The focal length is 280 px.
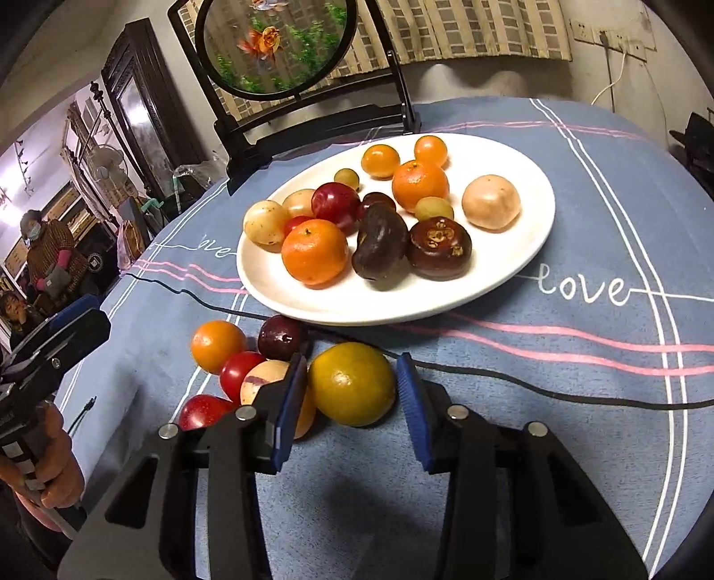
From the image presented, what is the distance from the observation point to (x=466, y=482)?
48 millimetres

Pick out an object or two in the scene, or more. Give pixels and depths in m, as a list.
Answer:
- plate (497, 255): 0.153 m
- yellow fruit (351, 388): 0.106 m

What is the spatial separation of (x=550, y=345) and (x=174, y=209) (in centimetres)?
191.7

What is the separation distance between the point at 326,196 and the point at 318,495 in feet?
0.644

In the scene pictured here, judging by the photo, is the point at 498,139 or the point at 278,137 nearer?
the point at 498,139

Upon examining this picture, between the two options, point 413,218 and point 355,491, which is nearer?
point 355,491

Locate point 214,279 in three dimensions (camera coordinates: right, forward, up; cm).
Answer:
(-14.4, 25.9, 1.3)

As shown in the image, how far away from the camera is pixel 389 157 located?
9.99 inches

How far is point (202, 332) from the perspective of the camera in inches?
6.17

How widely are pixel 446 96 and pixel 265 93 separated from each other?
738 millimetres

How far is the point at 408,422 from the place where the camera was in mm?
90

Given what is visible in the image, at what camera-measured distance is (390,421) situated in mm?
119

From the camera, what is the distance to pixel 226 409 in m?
0.121

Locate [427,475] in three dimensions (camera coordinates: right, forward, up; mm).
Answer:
(32, 95, -79)

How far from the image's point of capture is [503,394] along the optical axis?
10.5 centimetres

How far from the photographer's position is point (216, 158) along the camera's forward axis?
109.4cm

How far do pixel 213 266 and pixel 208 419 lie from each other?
207 mm
